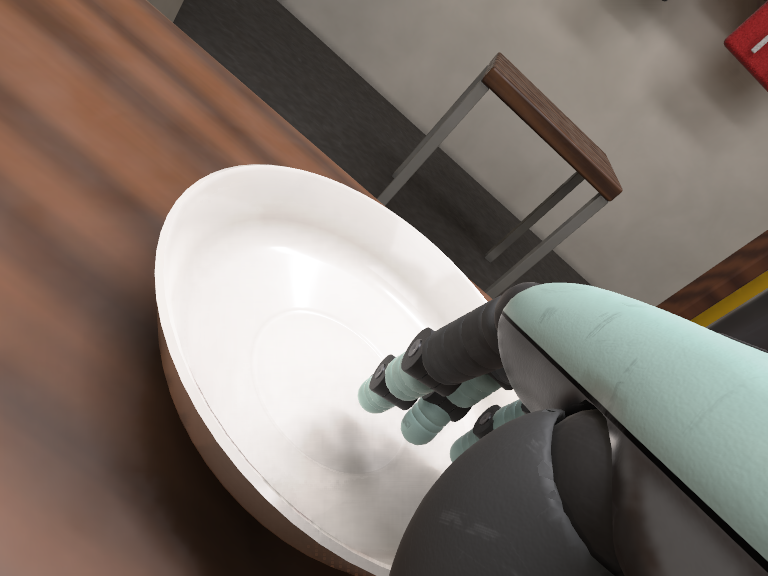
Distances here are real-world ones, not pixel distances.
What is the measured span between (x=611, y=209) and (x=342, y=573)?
3227 millimetres

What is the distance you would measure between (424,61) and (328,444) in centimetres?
301.7

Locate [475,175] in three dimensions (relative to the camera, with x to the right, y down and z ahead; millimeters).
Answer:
(533, -655, 3161)

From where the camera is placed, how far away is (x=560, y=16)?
268.7cm

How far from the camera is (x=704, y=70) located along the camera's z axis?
8.733 ft

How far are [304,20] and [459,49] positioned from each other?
862 millimetres

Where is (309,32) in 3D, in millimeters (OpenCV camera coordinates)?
(-405, -1388, 2948)

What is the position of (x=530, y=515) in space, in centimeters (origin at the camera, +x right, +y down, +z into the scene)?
(1.9, 2.9, 7.0)

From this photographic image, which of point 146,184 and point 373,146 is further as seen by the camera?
point 373,146

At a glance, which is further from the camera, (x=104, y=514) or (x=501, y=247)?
(x=501, y=247)

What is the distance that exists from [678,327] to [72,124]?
0.250 meters

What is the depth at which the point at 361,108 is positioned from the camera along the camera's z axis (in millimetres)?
2704

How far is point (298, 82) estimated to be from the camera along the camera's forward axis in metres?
2.395

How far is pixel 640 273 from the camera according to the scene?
3224 millimetres

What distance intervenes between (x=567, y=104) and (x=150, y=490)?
308.2 centimetres

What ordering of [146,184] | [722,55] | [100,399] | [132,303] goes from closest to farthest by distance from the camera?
[100,399] < [132,303] < [146,184] < [722,55]

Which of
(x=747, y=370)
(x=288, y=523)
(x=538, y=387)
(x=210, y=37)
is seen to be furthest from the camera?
(x=210, y=37)

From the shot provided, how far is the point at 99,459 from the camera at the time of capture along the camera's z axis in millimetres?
156

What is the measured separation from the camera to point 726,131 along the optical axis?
2.767 meters

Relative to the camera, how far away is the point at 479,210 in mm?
2868

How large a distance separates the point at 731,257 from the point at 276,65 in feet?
6.779

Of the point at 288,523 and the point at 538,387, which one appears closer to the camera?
the point at 538,387

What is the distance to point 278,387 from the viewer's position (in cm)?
20.6
